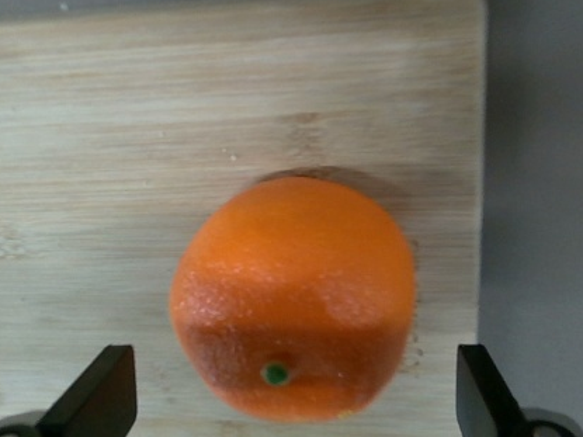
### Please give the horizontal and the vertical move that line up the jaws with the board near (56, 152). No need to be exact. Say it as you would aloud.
nine centimetres left, six centimetres up

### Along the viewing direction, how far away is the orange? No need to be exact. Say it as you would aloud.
fourteen centimetres

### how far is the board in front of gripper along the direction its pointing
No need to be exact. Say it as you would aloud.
three centimetres

